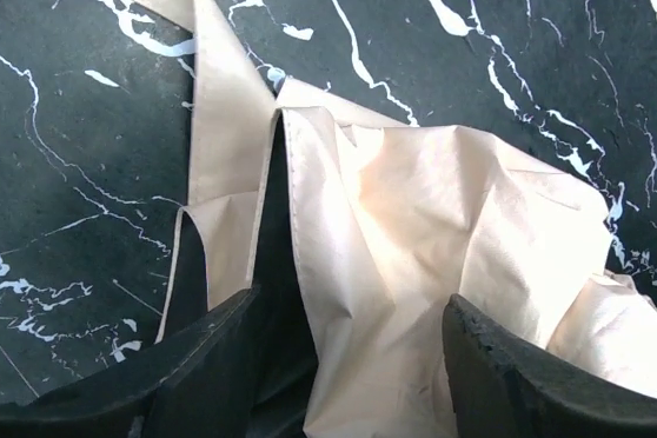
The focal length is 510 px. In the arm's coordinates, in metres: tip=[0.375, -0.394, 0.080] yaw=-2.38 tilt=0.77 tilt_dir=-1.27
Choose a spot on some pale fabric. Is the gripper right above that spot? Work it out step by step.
Pale fabric: at (433, 216)
Going straight down, the gripper lands at: (349, 296)
Gap right in the picture ~ 0.026 m
Gap up in the picture ~ 0.023 m
Picture right, in the arm's axes = (cos(yaw), sin(yaw)) = (cos(-2.38), sin(-2.38)) = (-0.724, -0.690)
Picture up, in the arm's axes = (-sin(yaw), cos(yaw)) = (0.690, -0.724)
Move = gap right * picture right + gap up * picture up = 0.026 * (-0.724, -0.690) + 0.023 * (0.690, -0.724) = (-0.003, -0.035) m
Goal = tip + move = (0.375, -0.394) + (-0.003, -0.035) = (0.372, -0.429) m
Distance to move = sqrt((-0.003)**2 + (-0.035)**2) = 0.035 m
Lined up (within 0.02 m)? 0.035 >= 0.02, so no
